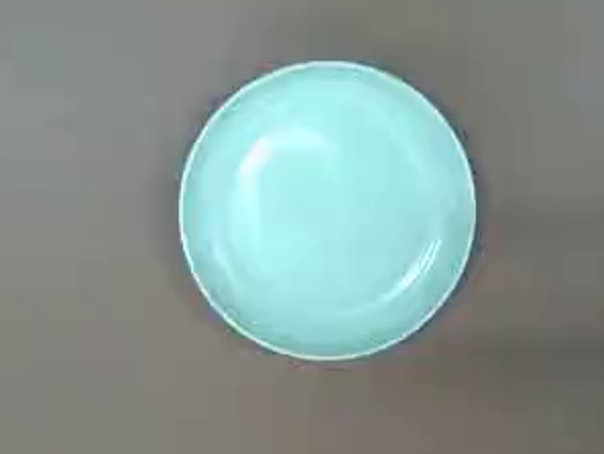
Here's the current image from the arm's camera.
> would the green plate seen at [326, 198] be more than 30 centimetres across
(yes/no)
no
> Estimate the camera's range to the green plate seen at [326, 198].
Maybe 54.4 centimetres.
